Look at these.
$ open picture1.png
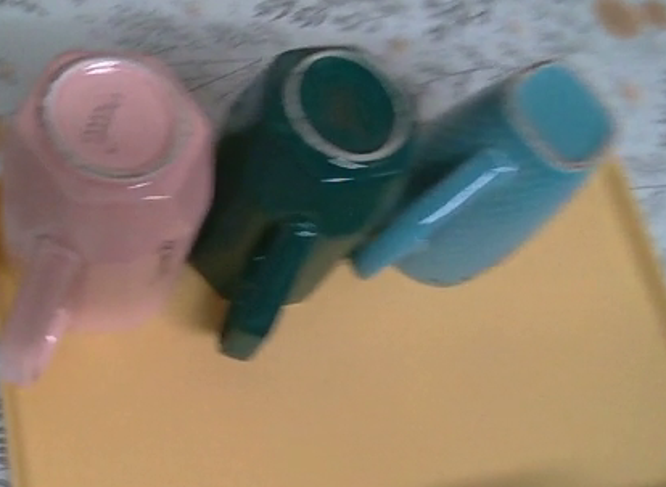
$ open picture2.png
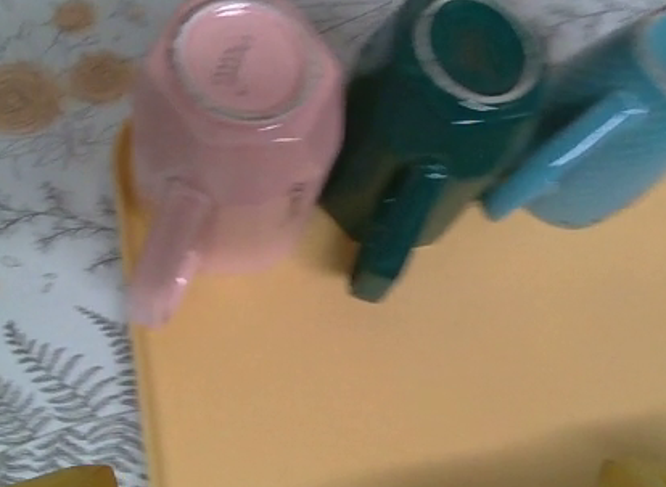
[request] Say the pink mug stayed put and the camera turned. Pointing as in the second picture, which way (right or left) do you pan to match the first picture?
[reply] right
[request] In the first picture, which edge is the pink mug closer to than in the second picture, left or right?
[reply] left
